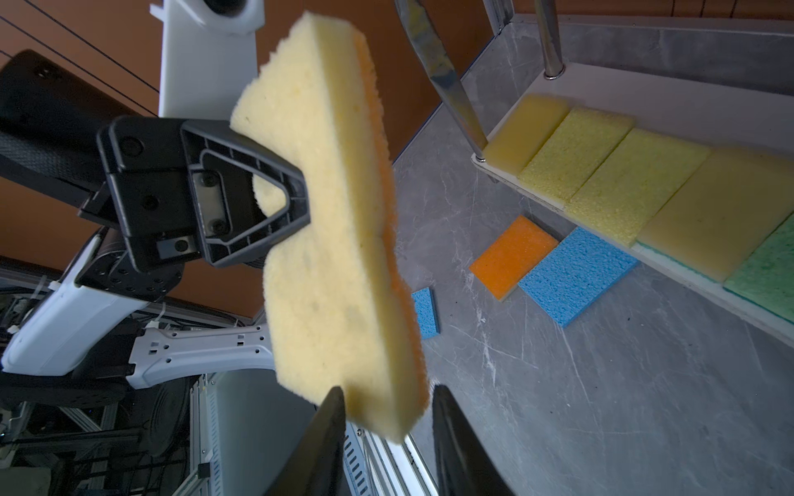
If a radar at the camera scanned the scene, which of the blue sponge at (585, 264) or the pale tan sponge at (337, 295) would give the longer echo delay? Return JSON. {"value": "the blue sponge"}
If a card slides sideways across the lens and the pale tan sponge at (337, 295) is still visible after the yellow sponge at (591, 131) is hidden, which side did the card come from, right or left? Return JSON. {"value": "right"}
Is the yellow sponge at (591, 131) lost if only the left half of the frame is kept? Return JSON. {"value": "yes"}
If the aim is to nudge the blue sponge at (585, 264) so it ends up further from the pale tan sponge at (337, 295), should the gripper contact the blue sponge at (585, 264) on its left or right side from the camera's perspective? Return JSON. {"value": "left"}
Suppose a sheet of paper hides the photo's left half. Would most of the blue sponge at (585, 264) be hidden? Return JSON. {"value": "no"}
